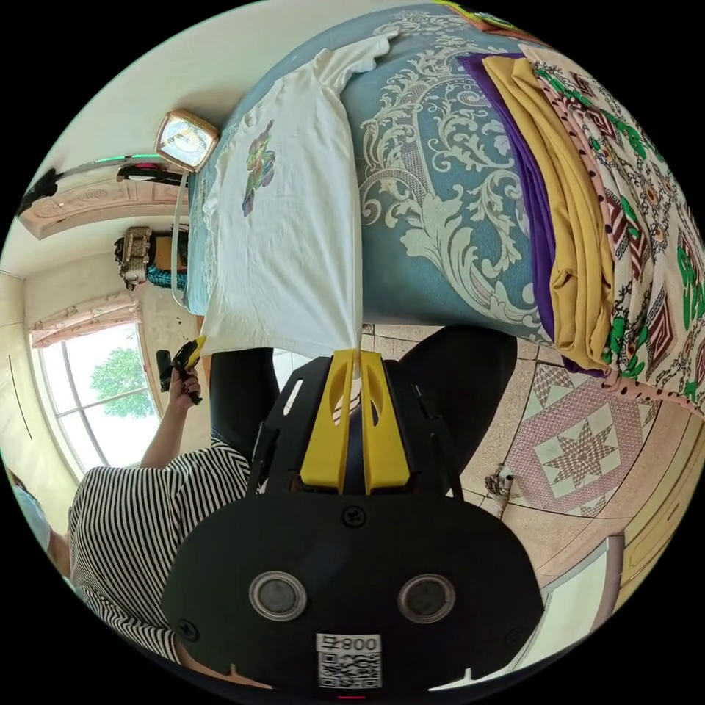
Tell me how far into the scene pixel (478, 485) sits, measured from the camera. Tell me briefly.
The estimated depth of pixel (478, 485) from the camera is 1016 millimeters.
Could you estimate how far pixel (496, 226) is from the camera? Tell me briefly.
The camera sees pixel (496, 226) at a depth of 170 millimeters.
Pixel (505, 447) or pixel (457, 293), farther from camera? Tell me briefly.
From the camera's viewpoint, the farther of pixel (505, 447) and pixel (457, 293) is pixel (505, 447).
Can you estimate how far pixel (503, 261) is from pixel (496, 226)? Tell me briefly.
Pixel (496, 226) and pixel (503, 261) are 42 millimeters apart.
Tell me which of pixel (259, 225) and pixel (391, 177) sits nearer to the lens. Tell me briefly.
Comparing pixel (259, 225) with pixel (391, 177), the nearer to the camera is pixel (391, 177).
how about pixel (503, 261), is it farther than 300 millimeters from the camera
no
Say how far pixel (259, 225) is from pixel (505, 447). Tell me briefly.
In the real scene, pixel (259, 225) and pixel (505, 447) are separated by 1415 millimeters, point to point.
